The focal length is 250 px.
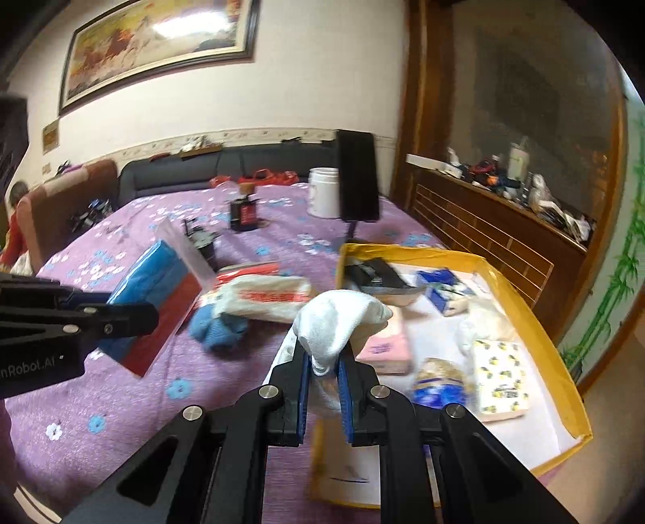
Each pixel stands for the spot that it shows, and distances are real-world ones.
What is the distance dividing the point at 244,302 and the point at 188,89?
196.0cm

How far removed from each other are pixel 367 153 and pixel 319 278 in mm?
233

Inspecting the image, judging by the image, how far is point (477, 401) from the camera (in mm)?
151

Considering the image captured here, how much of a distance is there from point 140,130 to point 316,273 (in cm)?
201.9

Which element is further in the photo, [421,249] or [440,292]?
[421,249]

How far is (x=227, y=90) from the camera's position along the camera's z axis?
4.342 feet

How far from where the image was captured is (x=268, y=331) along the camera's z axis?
251mm

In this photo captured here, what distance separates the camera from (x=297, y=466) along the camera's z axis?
0.449 feet

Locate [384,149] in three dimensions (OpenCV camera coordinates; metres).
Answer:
(0.539, -1.044, 1.768)

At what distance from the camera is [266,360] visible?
0.221 metres

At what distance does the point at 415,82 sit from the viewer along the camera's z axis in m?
1.223

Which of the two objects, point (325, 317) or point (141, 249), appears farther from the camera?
point (141, 249)

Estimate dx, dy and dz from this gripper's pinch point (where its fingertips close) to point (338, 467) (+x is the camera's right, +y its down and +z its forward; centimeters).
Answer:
(1.3, 9.3, 0.4)

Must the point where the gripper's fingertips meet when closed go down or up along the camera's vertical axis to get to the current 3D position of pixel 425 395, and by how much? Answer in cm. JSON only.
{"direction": "down", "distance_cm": 4.7}

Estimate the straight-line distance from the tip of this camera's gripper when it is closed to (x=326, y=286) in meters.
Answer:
0.201

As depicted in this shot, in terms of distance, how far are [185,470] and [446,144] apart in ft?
5.889

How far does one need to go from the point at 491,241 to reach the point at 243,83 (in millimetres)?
1842

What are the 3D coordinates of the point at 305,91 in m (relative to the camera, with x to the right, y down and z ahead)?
(-0.096, -1.377, 1.443)

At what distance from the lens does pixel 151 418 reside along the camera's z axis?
147 mm

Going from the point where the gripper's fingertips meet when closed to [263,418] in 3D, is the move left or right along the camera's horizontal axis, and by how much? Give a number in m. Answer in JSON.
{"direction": "left", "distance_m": 0.018}

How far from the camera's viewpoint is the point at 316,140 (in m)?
1.666

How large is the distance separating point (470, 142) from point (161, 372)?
1614 millimetres

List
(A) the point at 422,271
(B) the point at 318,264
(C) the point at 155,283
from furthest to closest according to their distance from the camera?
(B) the point at 318,264 > (A) the point at 422,271 > (C) the point at 155,283

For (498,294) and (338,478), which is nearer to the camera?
(338,478)

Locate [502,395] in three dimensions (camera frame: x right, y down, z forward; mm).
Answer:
(151, 96, 143)

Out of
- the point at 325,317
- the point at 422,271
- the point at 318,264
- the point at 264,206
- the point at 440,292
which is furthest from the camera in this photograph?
the point at 264,206

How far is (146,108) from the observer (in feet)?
3.966
